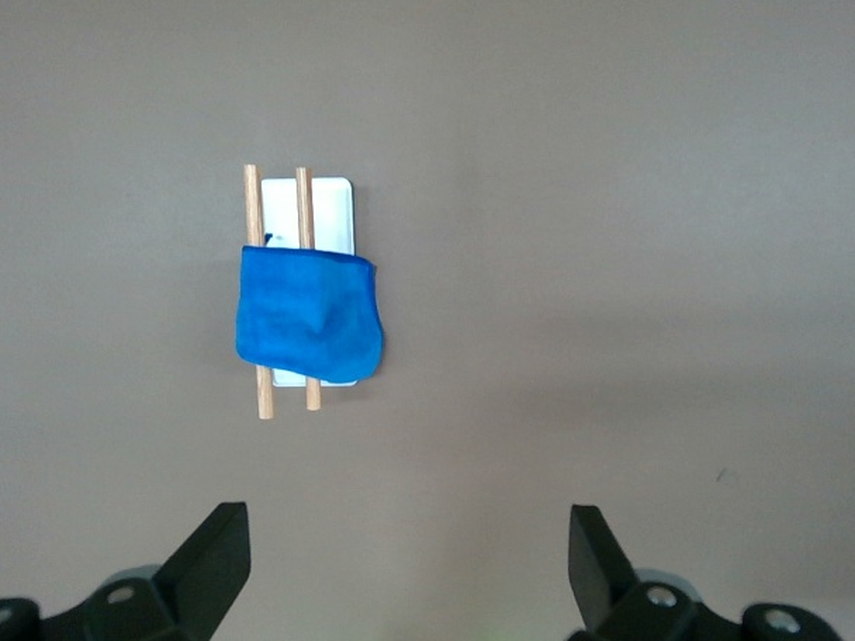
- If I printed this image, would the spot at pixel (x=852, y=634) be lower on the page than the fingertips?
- yep
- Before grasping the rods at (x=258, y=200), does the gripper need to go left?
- yep
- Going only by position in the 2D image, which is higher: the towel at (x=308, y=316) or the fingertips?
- the towel at (x=308, y=316)
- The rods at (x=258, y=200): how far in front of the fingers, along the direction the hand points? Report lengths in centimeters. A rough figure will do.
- around 35cm
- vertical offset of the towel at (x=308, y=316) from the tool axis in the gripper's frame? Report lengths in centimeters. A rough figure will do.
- up 4cm
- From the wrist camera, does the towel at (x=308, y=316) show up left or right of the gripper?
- left
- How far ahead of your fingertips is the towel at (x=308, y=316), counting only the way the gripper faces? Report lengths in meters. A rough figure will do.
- around 0.38m
